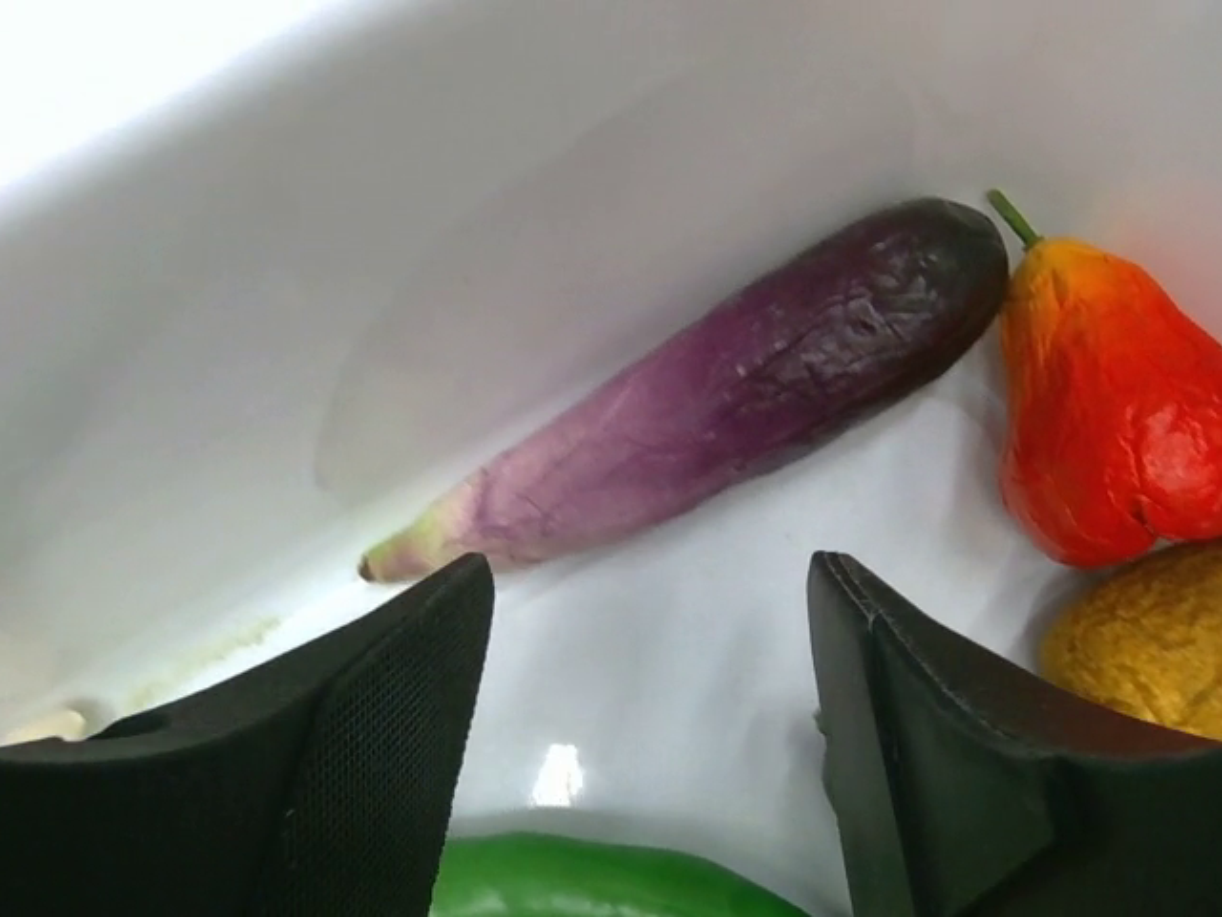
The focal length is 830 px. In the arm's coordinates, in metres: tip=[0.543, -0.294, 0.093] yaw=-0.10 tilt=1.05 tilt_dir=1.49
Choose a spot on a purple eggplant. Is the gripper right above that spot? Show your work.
Purple eggplant: at (846, 329)
Spot straight below the gripper: (666, 584)
Gap right in the image ≈ 0.043 m
Gap up in the image ≈ 0.055 m
Image right, in the arm's axes = (cos(yaw), sin(yaw)) = (cos(-0.10), sin(-0.10)) = (0.995, -0.100)
Image up, in the arm's axes = (-sin(yaw), cos(yaw)) = (0.100, 0.995)
Move = gap right * image right + gap up * image up = 0.043 * (0.995, -0.100) + 0.055 * (0.100, 0.995) = (0.048, 0.050) m
Goal = tip + move = (0.543, -0.294) + (0.048, 0.050) = (0.591, -0.244) m
Distance to move = sqrt(0.048^2 + 0.050^2) = 0.069 m
Lined up (within 0.02 m)? 0.069 >= 0.02, so no
